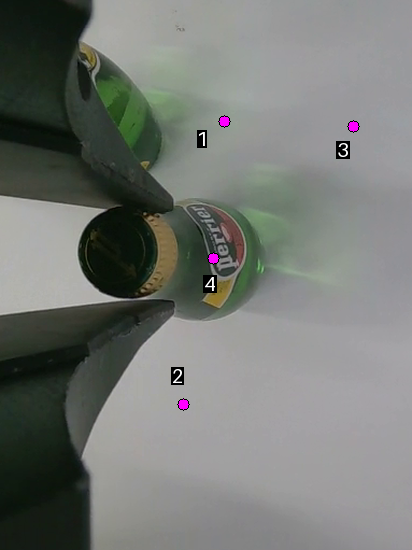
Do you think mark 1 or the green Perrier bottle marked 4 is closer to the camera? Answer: the green Perrier bottle marked 4
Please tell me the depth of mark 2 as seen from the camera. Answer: ~31.0 centimeters
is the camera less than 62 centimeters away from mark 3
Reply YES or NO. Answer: YES
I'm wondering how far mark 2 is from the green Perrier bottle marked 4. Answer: ~16.6 centimeters
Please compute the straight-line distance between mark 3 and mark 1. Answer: ~9.1 centimeters
